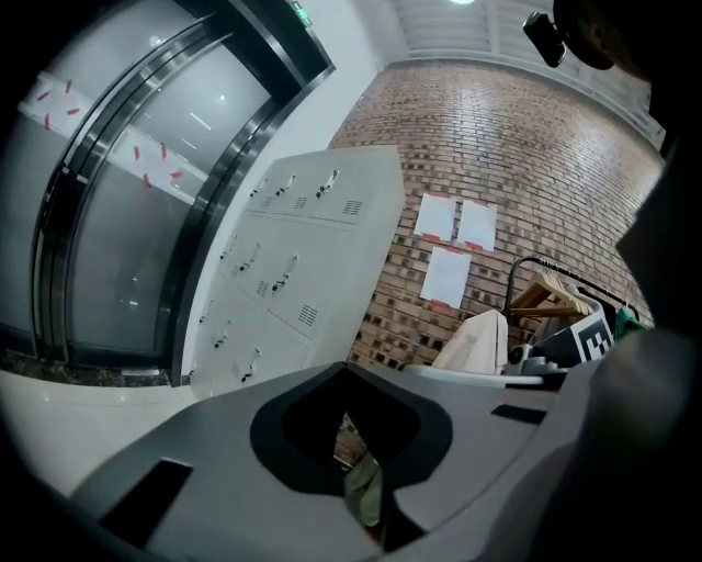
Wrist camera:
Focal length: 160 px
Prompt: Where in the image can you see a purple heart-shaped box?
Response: not in the image

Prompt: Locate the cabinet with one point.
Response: x=295, y=265

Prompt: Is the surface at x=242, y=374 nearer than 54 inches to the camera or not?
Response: yes

